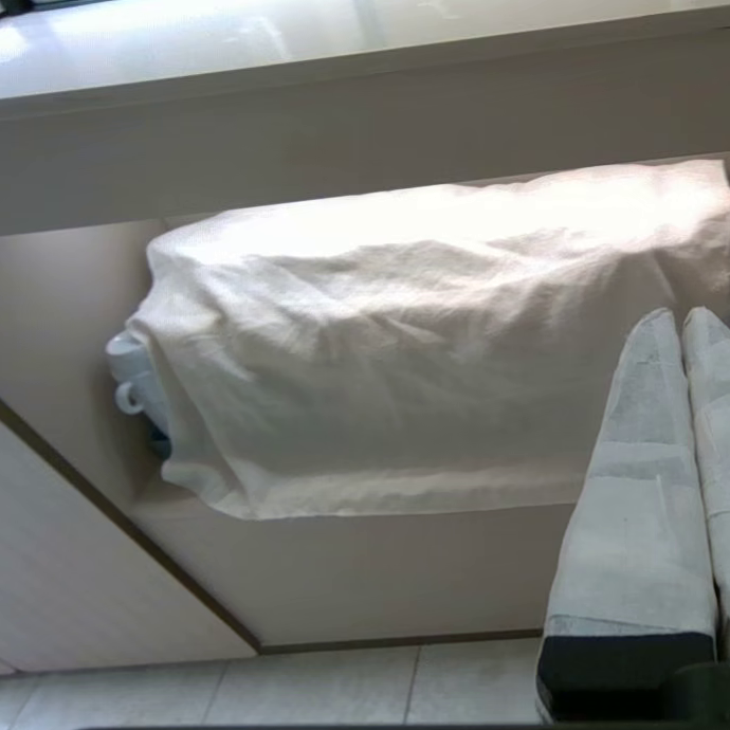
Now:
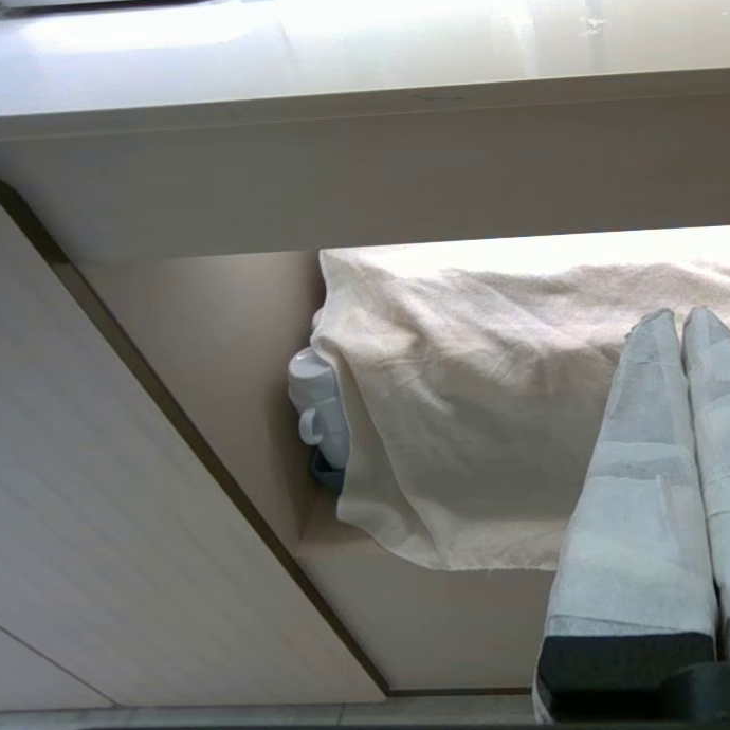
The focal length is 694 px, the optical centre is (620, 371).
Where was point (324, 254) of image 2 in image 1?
[150, 248]
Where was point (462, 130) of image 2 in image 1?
[112, 127]
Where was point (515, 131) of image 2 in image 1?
[154, 125]
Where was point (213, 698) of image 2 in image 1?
[106, 660]
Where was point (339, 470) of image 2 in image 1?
[167, 437]
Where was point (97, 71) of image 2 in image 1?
out of view
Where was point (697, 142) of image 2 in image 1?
[302, 125]
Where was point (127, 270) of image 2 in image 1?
out of view
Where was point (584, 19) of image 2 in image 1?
[240, 31]
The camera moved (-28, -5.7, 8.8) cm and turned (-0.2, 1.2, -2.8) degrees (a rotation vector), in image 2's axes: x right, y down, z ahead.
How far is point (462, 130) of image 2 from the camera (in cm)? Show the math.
Match in image 1: (112, 127)
Lens distortion: small
Corrected for the turn = (112, 127) rotated by (0.2, -1.2, 2.8) degrees = (102, 95)
Parallax in x = 102 - 462 = -360 px
Pixels from centre = 102 - 620 = -518 px
Depth = (focal length · move right - pixels from centre · move ahead) / parallax = (694 · (-28) - (-518) · 8.8) / (-360) = (-19432 - (-4558.4)) / (-360) = -14873.6 / (-360) = 41.3 cm
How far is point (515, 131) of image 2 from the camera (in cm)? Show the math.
Match in image 1: (154, 125)
Lens distortion: small
Corrected for the turn = (154, 125) rotated by (0.2, -1.2, 2.8) degrees = (145, 96)
Parallax in x = 145 - 515 = -370 px
Pixels from centre = 145 - 620 = -475 px
Depth = (focal length · move right - pixels from centre · move ahead) / parallax = (694 · (-28) - (-475) · 8.8) / (-370) = (-19432 - (-4180)) / (-370) = -15252 / (-370) = 41.2 cm
